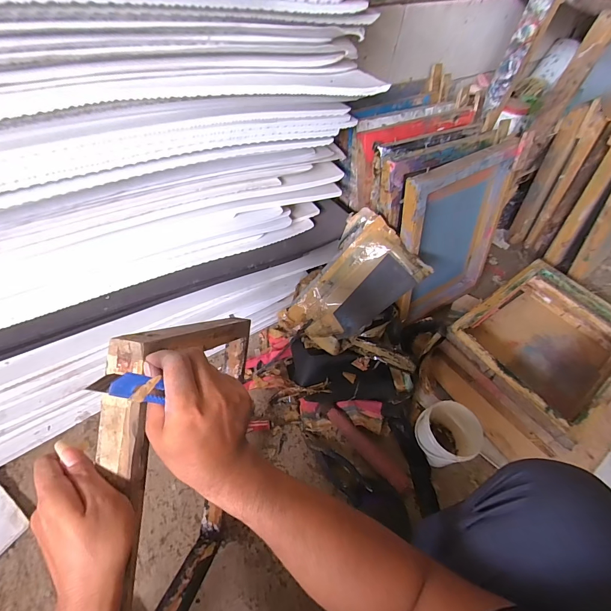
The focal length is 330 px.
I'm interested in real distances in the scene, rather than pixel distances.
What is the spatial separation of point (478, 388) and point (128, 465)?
0.810 m

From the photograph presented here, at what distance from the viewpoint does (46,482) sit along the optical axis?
29.6cm

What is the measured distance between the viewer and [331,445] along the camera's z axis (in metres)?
0.799

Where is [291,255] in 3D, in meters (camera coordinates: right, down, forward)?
(-0.034, -0.121, 0.807)

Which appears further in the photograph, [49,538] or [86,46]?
[86,46]

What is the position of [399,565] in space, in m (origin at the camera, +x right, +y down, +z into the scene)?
(0.089, 0.246, 0.317)

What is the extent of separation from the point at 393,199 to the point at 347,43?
0.309 m

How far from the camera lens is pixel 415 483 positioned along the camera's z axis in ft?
2.450

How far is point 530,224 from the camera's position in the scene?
3.627 feet

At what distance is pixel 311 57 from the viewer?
55.0 cm

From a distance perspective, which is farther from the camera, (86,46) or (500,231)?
(500,231)

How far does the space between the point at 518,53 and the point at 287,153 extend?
2.258ft

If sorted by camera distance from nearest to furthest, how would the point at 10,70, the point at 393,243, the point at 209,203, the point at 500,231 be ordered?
1. the point at 10,70
2. the point at 209,203
3. the point at 393,243
4. the point at 500,231

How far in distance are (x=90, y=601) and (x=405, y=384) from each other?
26.86 inches

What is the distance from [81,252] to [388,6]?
832 mm

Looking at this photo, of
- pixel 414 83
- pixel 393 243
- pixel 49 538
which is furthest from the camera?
pixel 414 83

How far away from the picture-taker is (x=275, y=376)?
33.44 inches

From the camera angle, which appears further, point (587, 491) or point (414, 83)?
point (414, 83)

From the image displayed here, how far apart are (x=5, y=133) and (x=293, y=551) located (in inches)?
23.02

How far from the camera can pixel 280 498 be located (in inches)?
12.51

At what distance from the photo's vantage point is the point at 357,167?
2.692 feet

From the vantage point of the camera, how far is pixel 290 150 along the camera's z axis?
0.659 meters

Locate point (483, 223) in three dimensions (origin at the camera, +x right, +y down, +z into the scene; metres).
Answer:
(0.483, -0.222, 0.906)
